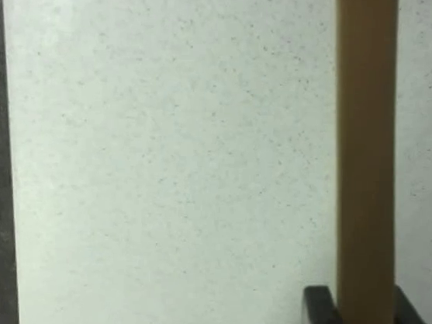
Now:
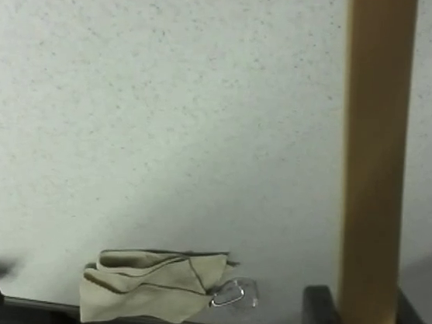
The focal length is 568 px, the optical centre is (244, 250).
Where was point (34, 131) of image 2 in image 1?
[214, 202]
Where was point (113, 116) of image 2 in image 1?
[277, 174]
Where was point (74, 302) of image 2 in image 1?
out of view
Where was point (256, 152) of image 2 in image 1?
[413, 189]
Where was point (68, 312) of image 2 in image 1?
out of view
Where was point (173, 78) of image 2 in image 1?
[323, 125]
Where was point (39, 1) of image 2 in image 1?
[209, 78]
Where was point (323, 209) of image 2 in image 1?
out of view
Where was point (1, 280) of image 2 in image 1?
out of view
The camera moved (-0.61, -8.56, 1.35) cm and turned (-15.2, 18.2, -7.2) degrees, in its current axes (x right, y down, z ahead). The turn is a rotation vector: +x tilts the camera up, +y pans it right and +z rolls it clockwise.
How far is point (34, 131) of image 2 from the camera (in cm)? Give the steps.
In image 1: (214, 202)
Lens distortion: small
Without the rotation = (214, 202) rotated by (15.2, -18.2, 7.2) degrees = (32, 16)
Disparity in y = 16 − 131 = -115 px
Pixels from centre = 16 − 250 = -234 px
Depth = (focal length × move down − pixels from centre × move ahead) ÷ disparity = (568 × (-8.56) − (-234) × 1.35) ÷ (-115) = (-4862.08 − (-315.9)) ÷ (-115) = -4546.18 ÷ (-115) = 39.5 cm
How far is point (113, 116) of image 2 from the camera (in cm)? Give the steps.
In image 1: (277, 174)
Lens distortion: small
Without the rotation = (277, 174) rotated by (15.2, -18.2, 7.2) degrees = (109, -2)
Disparity in y = -2 − 116 = -118 px
Pixels from centre = -2 − 250 = -252 px
Depth = (focal length × move down − pixels from centre × move ahead) ÷ disparity = (568 × (-8.56) − (-252) × 1.35) ÷ (-118) = (-4862.08 − (-340.2)) ÷ (-118) = -4521.88 ÷ (-118) = 38.3 cm
